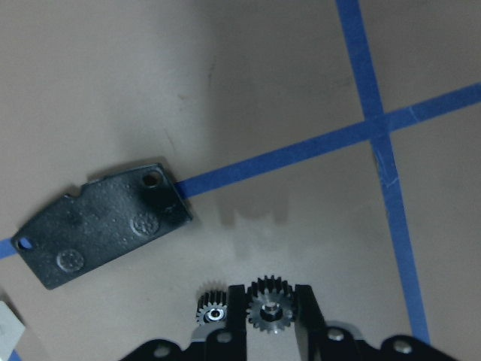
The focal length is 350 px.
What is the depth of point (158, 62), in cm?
16.2
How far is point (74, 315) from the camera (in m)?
0.203
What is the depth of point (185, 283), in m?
0.200
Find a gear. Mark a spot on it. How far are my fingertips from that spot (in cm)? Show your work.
Where the fingertips would meet: at (269, 306), depth ≈ 16.0 cm
Gear: at (271, 310), depth ≈ 15.2 cm
Ahead = object depth - fingertip depth = 15.2 - 16.0 = -0.8 cm
Right of the fingertips ≈ 0.0 cm
Down from the fingertips ≈ -0.2 cm
Straight-line distance = √(ahead² + right² + down²) = √((-0.8)² + 0.0² + (-0.2)²) = 0.8 cm
